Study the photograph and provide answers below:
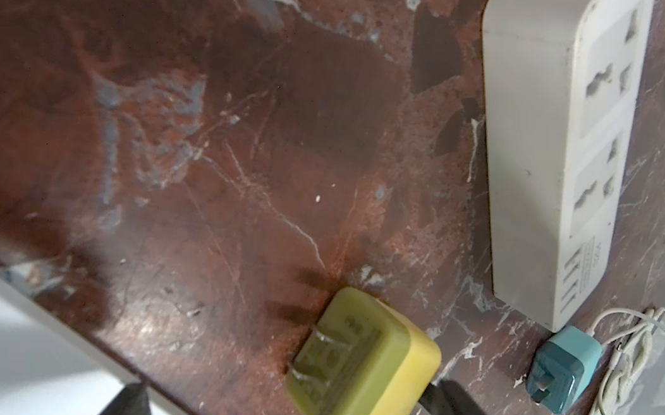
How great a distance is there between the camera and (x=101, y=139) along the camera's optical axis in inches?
3.30

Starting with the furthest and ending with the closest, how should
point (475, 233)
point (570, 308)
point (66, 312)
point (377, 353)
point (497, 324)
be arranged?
point (497, 324) > point (570, 308) > point (475, 233) > point (377, 353) > point (66, 312)

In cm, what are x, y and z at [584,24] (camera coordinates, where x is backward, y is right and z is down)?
(-12.6, 7.2, -5.0)

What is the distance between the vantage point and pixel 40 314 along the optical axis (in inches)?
3.52

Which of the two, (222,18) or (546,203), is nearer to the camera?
(222,18)

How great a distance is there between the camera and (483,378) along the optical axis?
0.285 metres

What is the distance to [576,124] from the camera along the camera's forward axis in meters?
0.149

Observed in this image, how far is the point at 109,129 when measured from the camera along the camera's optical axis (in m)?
0.084

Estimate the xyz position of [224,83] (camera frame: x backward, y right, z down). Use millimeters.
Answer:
(-96, -26, -28)

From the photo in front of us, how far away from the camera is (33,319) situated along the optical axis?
3.44 inches

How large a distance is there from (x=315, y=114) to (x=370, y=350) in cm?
7.2

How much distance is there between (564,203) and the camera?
0.170m

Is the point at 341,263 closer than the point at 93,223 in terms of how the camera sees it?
No

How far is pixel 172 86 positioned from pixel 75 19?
22 mm

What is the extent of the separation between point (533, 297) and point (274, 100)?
16.8 centimetres

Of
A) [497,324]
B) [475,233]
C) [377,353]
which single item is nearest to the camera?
[377,353]

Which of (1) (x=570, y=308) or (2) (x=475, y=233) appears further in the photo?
(1) (x=570, y=308)

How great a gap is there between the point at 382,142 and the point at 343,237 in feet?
0.107

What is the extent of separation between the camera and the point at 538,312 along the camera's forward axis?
8.78 inches

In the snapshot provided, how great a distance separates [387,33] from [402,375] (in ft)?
0.336

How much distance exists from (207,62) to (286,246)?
0.193ft

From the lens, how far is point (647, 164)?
32.5 centimetres

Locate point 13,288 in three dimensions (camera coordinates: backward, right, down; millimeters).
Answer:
(-85, -68, 16)
